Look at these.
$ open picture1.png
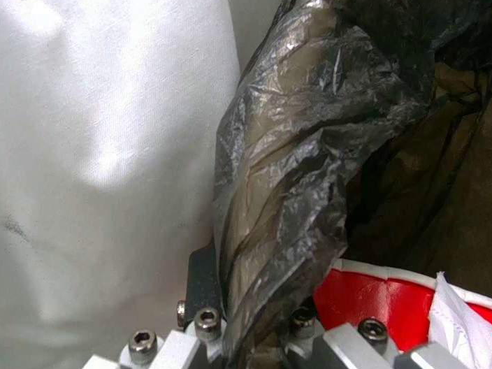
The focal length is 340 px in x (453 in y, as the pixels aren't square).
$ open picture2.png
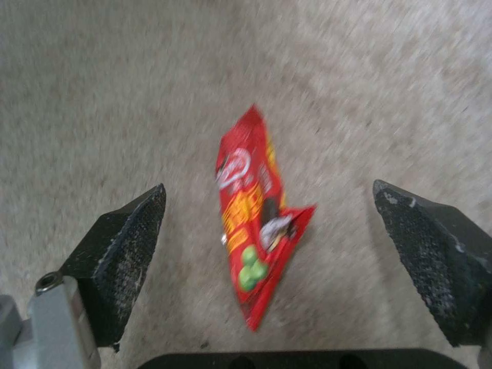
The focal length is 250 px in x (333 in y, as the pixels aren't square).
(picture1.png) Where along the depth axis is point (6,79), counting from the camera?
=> 9.4 cm
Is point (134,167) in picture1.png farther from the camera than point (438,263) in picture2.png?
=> Yes
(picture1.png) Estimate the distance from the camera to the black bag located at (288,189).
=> 9.7 cm
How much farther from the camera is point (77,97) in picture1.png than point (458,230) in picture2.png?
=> 2.1 cm
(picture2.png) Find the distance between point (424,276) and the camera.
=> 9.0 cm
